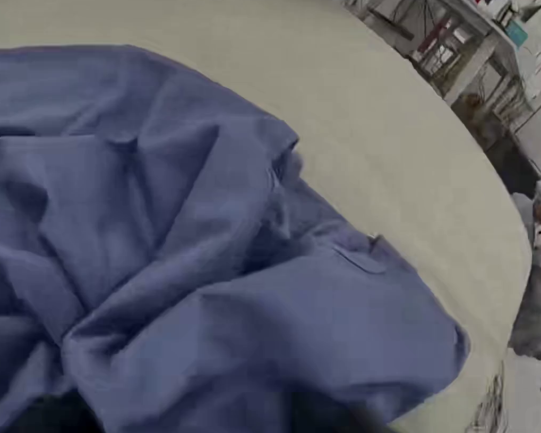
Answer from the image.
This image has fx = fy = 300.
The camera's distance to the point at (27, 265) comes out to 10.7 cm.
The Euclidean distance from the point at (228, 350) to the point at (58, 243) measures 9.8 cm.
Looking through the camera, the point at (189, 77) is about 22.5 cm away.
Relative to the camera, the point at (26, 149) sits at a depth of 13.4 cm.
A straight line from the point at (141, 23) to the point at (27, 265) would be 23.3 cm long.
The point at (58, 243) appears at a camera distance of 12.2 cm.
